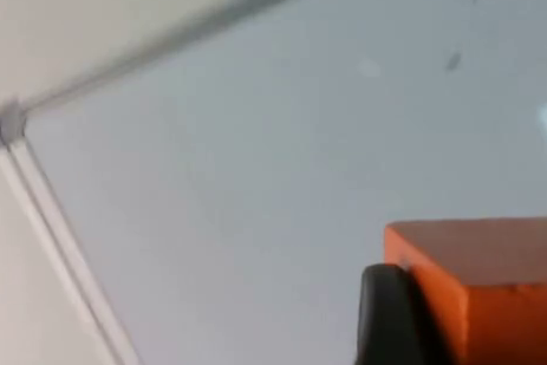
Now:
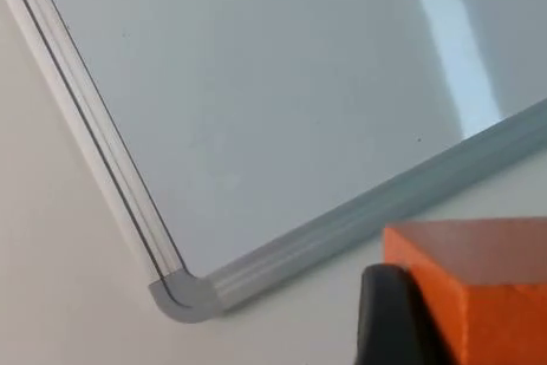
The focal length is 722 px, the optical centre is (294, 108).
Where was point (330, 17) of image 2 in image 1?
out of view
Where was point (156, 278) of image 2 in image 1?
out of view
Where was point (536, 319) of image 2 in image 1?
moved
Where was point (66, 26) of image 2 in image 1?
out of view
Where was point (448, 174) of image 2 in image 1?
out of view
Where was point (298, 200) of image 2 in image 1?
out of view
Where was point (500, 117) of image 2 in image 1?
out of view
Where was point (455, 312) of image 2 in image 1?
on the gripper
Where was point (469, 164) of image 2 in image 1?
out of view
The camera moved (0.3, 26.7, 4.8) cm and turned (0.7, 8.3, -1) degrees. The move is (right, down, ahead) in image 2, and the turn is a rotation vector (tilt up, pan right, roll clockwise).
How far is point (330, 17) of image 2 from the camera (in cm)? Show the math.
Match in image 1: out of view, so can't triangulate
Estimated depth: about 33.0 cm
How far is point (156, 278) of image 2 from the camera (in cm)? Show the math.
Match in image 1: out of view, so can't triangulate
Estimated depth: about 31.3 cm
